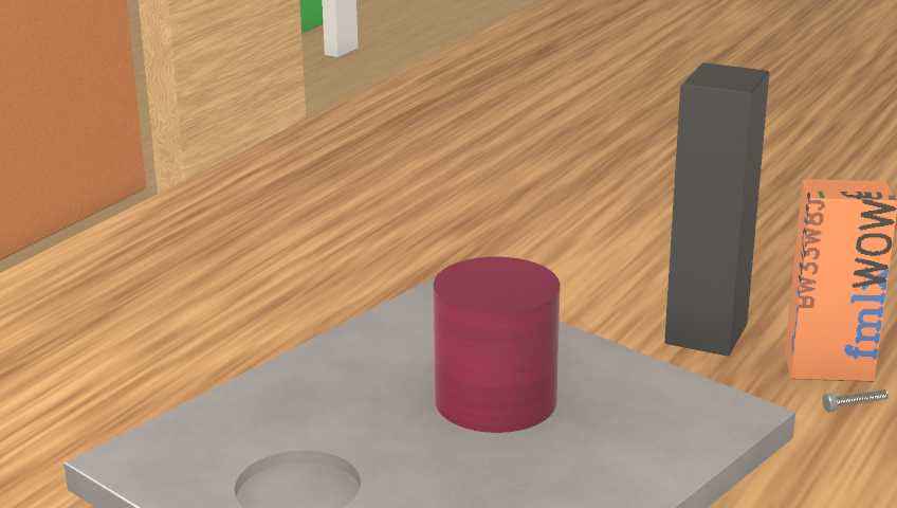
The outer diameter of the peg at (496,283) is 2 in.
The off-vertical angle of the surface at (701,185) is 0 deg.
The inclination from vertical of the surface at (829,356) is 0 deg.
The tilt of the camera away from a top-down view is 65 deg.
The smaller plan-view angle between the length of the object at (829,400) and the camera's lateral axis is 14 deg.
